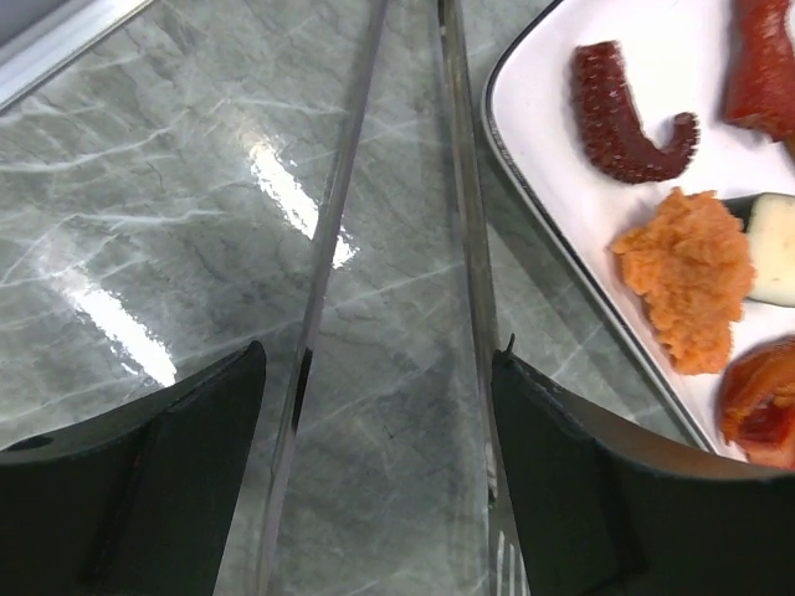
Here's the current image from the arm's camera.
1. Suppose two copies of the white plate at pixel [675, 42] slid sideways at the same speed in opposite directions. Which way, left or right, is the one that exits the photo first going?
(1) right (2) left
1
2. If you counted objects on each side of the photo's vertical midline, which side's count, left or right, would leave out the white plate at pixel [675, 42]?
(1) left (2) right
1
